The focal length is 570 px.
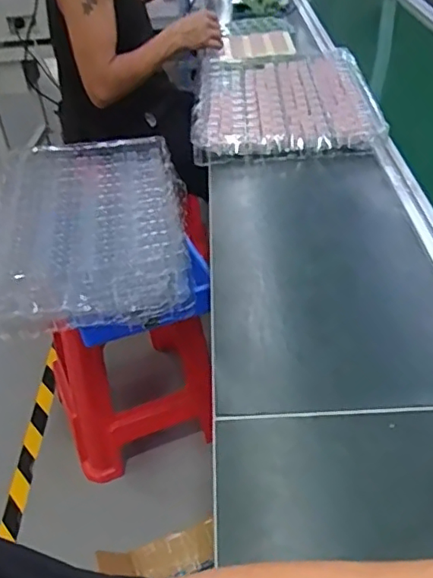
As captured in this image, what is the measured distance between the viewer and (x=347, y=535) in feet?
1.555

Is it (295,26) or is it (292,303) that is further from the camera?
(295,26)

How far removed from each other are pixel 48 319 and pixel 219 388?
0.442m

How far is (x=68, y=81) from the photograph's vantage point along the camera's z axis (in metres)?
1.821

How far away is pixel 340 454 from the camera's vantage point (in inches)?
21.12

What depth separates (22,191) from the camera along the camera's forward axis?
125.9 centimetres

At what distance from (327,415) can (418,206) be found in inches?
18.07

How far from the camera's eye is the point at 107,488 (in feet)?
5.010

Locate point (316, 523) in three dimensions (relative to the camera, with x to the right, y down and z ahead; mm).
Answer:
(88, 206, 481)

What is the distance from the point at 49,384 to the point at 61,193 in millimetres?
703

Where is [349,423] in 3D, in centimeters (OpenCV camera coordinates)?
(13.5, 13.7, 56.6)

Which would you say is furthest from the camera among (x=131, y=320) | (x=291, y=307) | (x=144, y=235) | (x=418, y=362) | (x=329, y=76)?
(x=329, y=76)

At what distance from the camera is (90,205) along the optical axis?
1.178 meters

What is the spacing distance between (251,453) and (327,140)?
2.377 feet

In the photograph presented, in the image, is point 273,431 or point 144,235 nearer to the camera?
point 273,431

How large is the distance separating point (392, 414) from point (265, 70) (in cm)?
112.6

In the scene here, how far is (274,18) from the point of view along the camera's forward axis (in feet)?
6.857

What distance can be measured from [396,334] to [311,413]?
0.171 metres

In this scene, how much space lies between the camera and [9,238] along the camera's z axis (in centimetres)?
111.3

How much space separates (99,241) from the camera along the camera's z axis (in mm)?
1073

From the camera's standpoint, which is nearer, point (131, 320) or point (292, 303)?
point (292, 303)

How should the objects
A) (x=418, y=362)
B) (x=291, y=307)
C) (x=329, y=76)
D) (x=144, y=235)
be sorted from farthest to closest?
(x=329, y=76) > (x=144, y=235) > (x=291, y=307) > (x=418, y=362)

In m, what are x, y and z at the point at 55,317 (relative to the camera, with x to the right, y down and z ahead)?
(-0.272, 0.049, 0.946)
